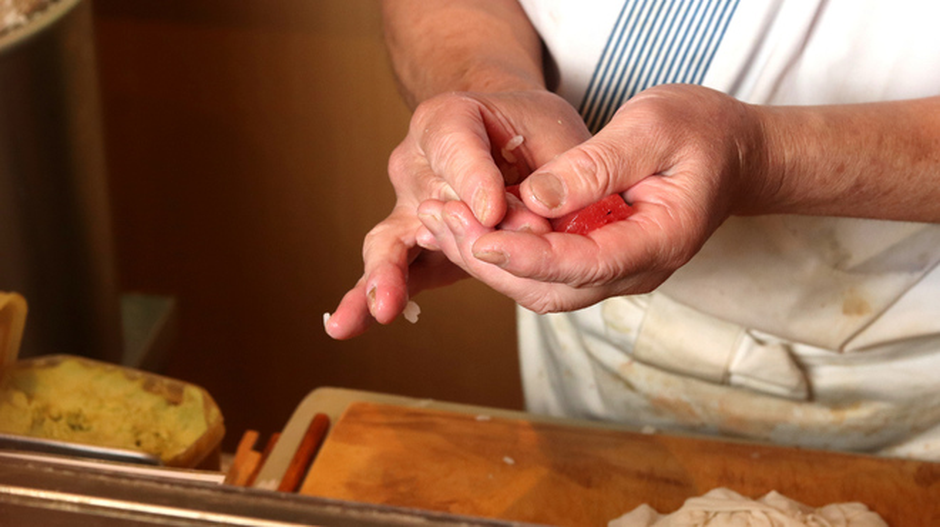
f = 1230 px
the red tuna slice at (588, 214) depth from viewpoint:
18.6 in.
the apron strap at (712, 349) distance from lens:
26.2 in.
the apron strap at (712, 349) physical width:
1.3 in.
